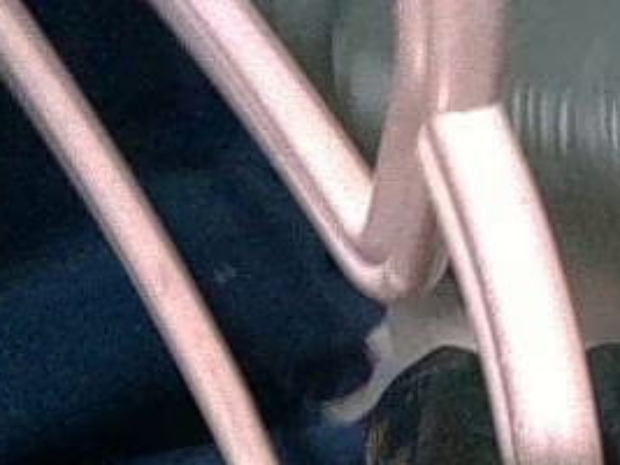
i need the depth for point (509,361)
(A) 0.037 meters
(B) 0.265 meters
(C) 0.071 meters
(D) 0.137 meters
(C) 0.071 meters
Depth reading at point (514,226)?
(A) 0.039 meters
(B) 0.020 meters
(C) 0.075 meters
(C) 0.075 meters
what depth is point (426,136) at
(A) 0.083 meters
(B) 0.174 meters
(A) 0.083 meters
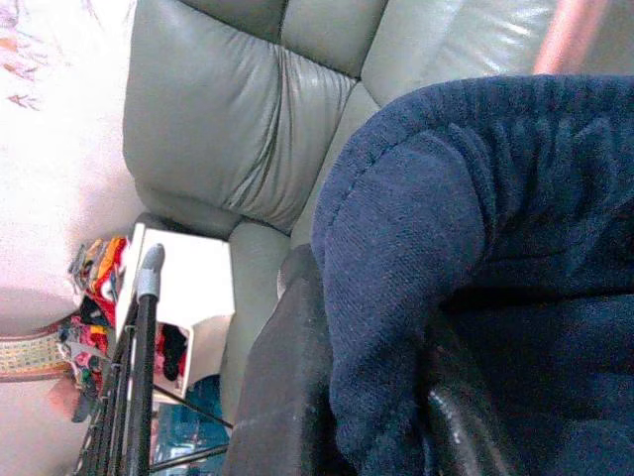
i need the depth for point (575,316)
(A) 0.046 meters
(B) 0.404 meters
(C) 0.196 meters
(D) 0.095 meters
(D) 0.095 meters
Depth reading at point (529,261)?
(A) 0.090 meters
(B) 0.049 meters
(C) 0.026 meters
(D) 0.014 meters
(A) 0.090 meters
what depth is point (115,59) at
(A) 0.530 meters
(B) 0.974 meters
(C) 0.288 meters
(B) 0.974 meters
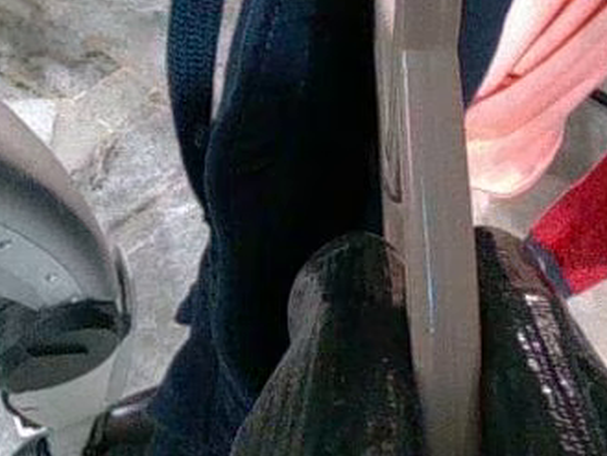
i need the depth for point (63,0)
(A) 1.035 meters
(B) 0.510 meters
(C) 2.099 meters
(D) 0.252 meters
(A) 1.035 meters
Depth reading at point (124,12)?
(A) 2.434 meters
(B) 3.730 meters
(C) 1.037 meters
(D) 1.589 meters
(C) 1.037 meters
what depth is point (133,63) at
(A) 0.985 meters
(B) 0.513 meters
(A) 0.985 meters
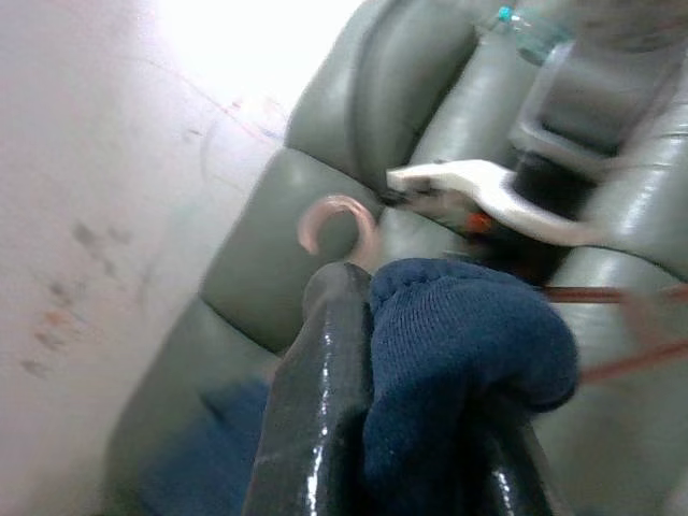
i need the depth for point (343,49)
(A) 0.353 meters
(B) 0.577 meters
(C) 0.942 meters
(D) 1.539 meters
(C) 0.942 meters
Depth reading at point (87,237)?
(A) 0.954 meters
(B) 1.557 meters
(A) 0.954 meters
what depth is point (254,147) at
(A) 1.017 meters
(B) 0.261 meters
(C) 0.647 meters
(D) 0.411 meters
(A) 1.017 meters
